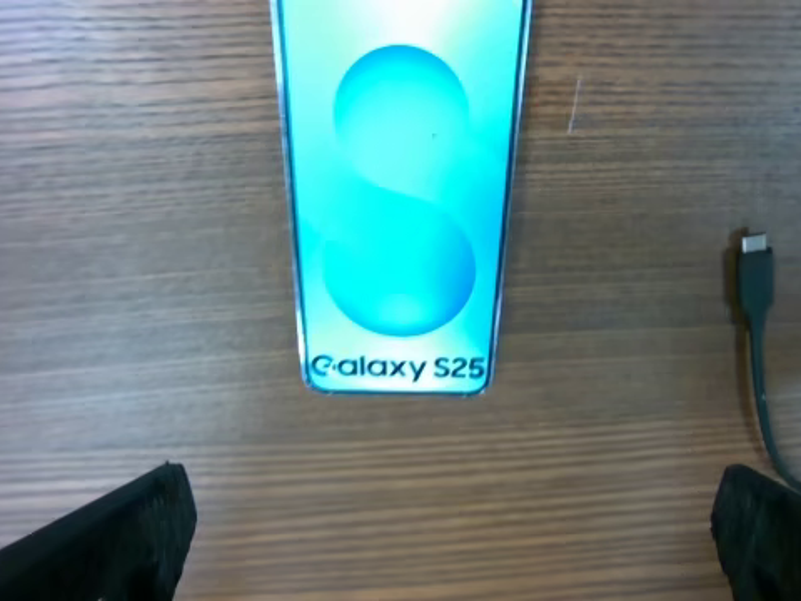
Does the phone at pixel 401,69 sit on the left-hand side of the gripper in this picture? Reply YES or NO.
YES.

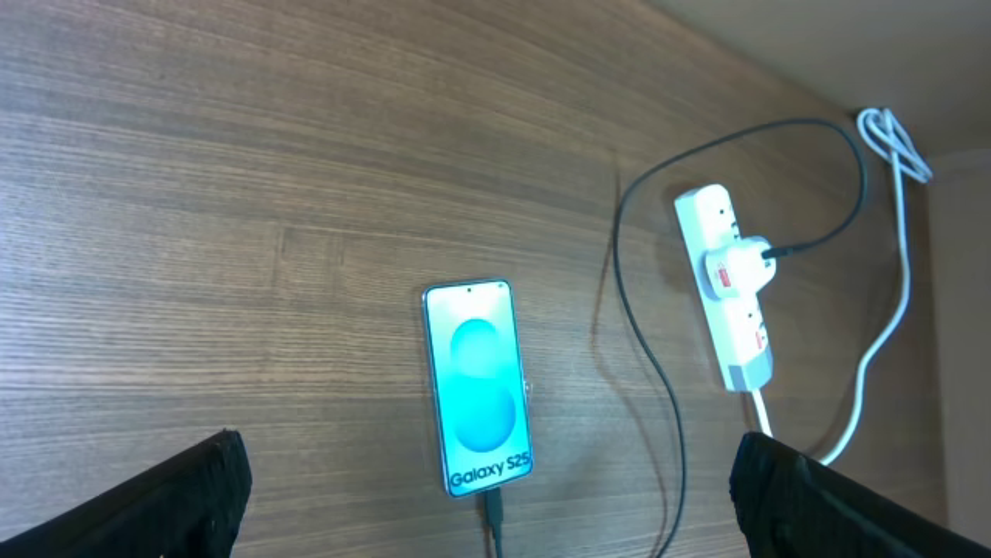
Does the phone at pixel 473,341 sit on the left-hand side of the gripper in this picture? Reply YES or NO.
YES.

